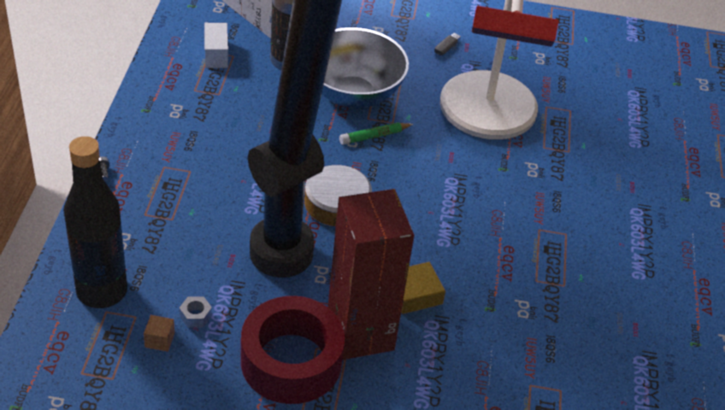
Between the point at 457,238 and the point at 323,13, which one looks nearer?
the point at 323,13

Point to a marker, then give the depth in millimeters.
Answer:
(373,132), 1556 millimeters

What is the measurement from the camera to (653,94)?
1.685 meters

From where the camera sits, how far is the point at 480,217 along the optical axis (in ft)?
4.850

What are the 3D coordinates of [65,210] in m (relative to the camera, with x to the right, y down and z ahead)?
(-0.322, 0.006, 1.232)

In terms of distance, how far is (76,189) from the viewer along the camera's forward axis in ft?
3.962

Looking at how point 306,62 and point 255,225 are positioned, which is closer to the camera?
point 306,62

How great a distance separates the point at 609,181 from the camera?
5.072ft

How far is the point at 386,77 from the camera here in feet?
5.374

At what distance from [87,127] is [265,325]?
1.308 m

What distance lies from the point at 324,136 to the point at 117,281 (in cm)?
38.8

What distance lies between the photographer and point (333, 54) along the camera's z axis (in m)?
1.647

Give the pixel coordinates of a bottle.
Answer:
(94, 230)

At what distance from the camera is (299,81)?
1.153m

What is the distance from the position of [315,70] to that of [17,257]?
1237 millimetres

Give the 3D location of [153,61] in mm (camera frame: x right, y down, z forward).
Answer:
(-302, -208, 1642)

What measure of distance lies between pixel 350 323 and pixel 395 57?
1.680 feet

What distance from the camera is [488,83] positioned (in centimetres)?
164.2

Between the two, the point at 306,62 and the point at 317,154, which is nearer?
the point at 306,62
